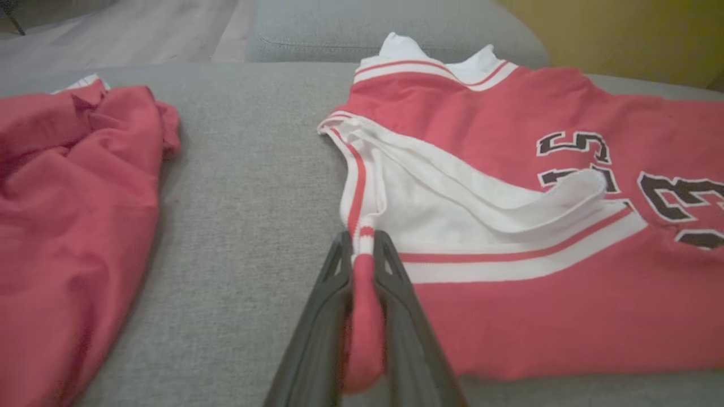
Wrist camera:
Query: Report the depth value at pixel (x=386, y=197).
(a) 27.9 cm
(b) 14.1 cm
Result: b
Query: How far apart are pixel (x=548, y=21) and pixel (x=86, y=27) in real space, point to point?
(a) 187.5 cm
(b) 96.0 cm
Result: a
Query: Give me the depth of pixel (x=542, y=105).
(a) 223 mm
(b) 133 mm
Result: a
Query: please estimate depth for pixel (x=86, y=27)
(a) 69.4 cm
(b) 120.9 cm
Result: b
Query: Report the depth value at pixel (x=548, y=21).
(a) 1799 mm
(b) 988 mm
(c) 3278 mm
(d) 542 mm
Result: d
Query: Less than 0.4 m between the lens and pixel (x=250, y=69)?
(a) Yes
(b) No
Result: a
